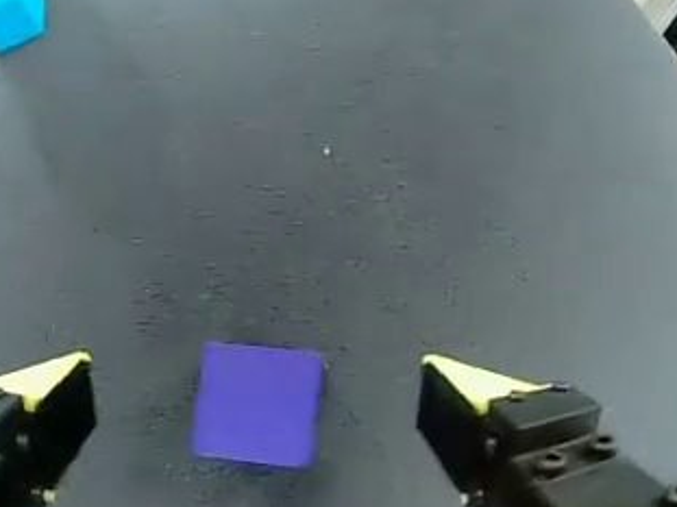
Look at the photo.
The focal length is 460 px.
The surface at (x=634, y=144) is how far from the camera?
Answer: 17.8 centimeters.
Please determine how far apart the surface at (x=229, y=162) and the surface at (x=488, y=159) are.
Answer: 9.8 centimeters.
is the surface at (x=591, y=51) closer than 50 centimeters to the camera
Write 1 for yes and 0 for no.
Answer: 1
